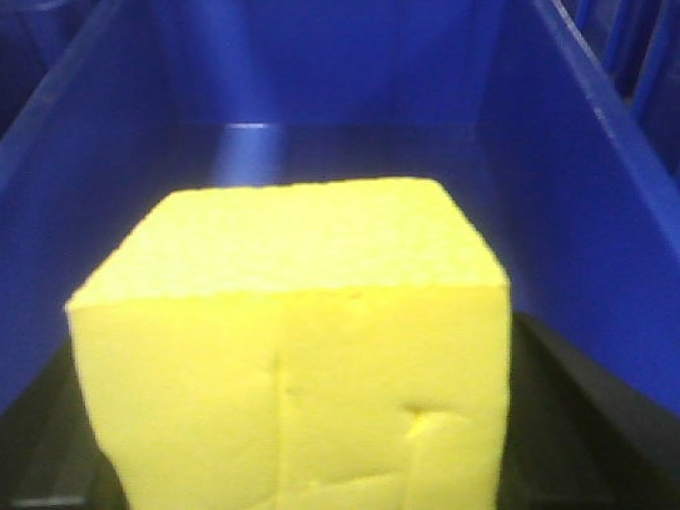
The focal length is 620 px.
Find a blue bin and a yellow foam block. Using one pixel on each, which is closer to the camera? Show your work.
Blue bin: pixel (316, 48), depth: about 59.3 cm
Yellow foam block: pixel (292, 333), depth: about 7.4 cm
Compare the depths: 7.4 < 59.3
Closer: yellow foam block
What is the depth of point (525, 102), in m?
0.495
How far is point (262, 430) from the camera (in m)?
0.078
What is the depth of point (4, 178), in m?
0.330
